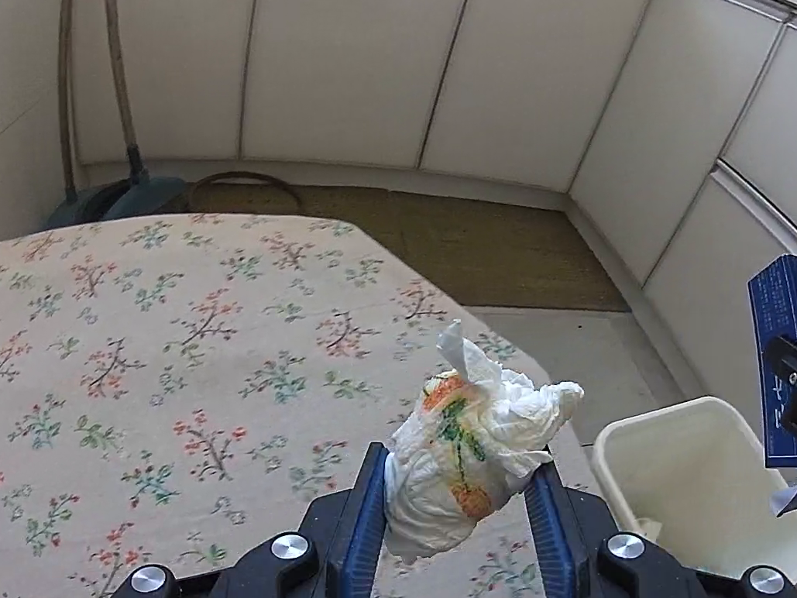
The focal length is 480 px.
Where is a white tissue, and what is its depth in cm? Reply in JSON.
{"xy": [480, 427], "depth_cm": 11.0}
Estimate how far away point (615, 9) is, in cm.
81.7
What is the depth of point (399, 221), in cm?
101.5
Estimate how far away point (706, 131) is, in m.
0.733
